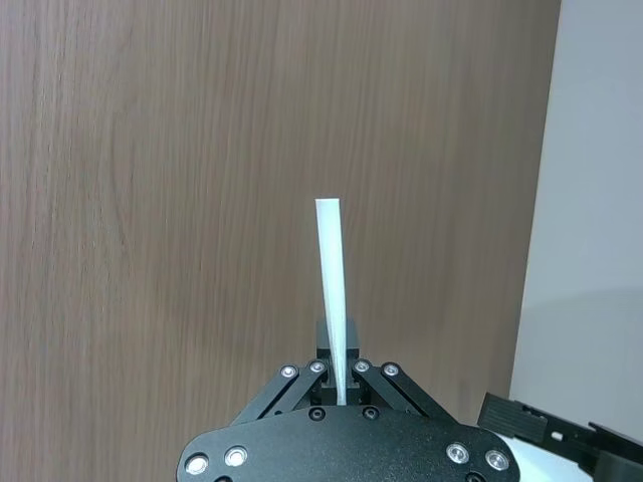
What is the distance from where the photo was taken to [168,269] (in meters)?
0.250

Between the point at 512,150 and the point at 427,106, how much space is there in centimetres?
22.7

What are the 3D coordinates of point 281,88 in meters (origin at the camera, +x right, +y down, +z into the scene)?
(-0.028, -0.113, 0.290)

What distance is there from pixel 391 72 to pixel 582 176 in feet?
1.295

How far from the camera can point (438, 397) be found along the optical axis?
52.8cm

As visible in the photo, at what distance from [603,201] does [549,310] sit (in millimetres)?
186

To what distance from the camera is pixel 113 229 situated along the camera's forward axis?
0.737 ft

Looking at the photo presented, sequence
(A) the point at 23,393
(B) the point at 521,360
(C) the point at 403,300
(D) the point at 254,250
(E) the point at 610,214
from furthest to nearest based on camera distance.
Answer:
(B) the point at 521,360
(E) the point at 610,214
(C) the point at 403,300
(D) the point at 254,250
(A) the point at 23,393

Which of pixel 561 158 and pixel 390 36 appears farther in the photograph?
pixel 561 158

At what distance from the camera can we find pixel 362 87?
1.131 ft

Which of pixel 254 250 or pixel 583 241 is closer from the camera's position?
pixel 254 250

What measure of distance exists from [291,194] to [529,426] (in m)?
0.219

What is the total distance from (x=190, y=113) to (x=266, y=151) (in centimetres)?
6.1

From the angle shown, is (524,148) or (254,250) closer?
(254,250)

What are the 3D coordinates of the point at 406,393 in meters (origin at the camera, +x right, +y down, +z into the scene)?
(0.031, 0.055, 0.144)

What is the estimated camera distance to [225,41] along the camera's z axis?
0.255 meters

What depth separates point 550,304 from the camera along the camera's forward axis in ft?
2.061

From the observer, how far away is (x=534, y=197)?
2.116 ft

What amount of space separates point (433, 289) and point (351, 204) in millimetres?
187

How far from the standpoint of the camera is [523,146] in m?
0.596

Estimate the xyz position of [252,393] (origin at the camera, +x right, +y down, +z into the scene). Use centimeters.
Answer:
(-5.3, 11.8, 30.9)

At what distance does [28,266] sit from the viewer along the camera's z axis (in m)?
0.199

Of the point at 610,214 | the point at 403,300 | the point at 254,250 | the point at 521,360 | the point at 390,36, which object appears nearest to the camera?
the point at 254,250
